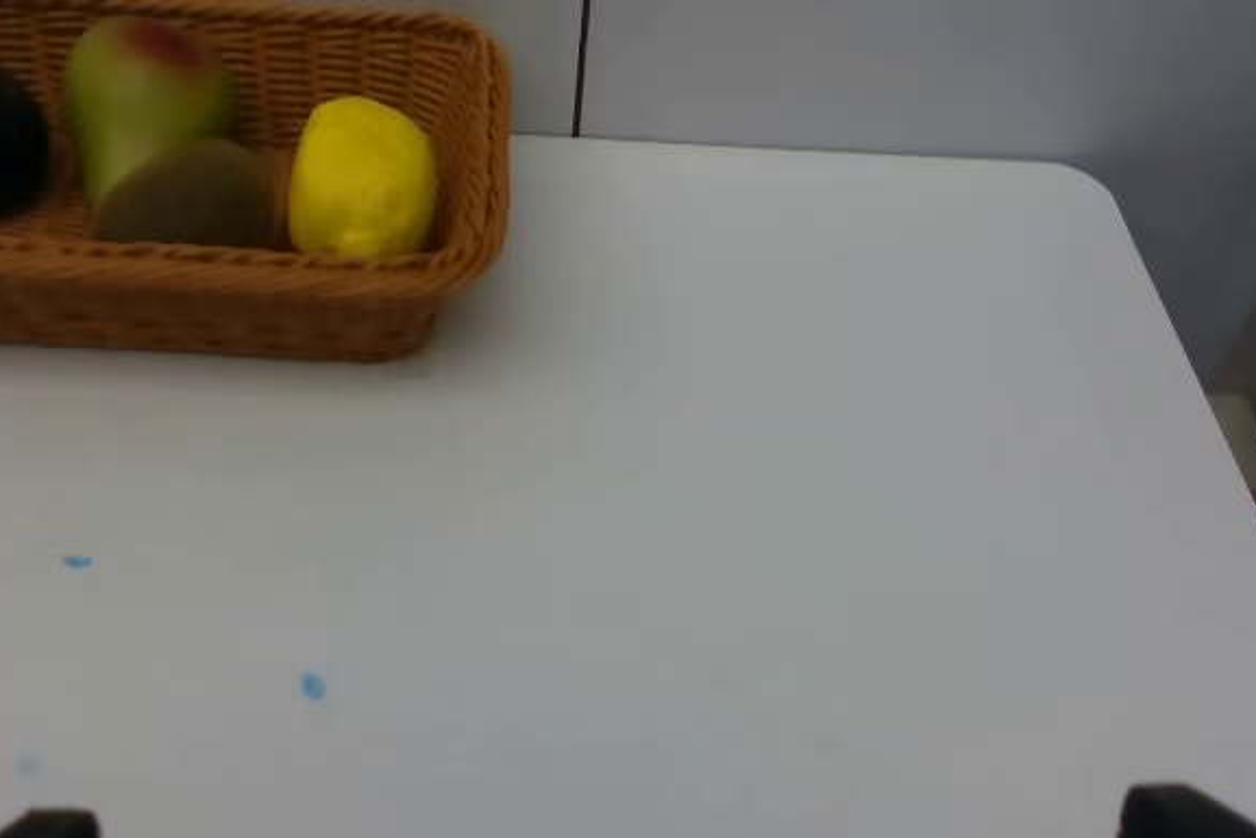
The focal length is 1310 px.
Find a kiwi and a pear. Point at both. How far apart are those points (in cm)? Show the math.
Kiwi: at (205, 194), depth ≈ 51.4 cm
Pear: at (151, 88), depth ≈ 54.4 cm
Offset across the image ≈ 5.9 cm
Depth offset = 54.4 - 51.4 = 3.0 cm
Total distance = √(offset across the image² + depth offset²) = √(5.9² + 3.0²) = 6.6 cm
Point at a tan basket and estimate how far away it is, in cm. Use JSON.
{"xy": [31, 281], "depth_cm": 47.4}
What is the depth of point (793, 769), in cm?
43.3
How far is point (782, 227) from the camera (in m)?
0.638
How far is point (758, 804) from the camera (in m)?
0.424
